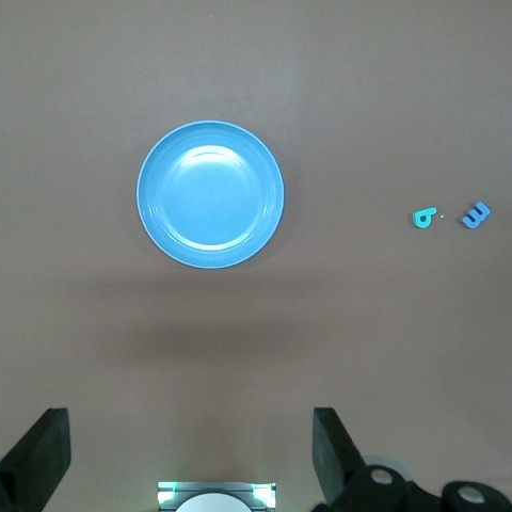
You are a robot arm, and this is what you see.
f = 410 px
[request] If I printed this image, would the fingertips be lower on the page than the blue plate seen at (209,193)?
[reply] yes
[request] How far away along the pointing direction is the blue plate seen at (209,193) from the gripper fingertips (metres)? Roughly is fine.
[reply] 0.42
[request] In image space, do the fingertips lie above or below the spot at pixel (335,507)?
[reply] above
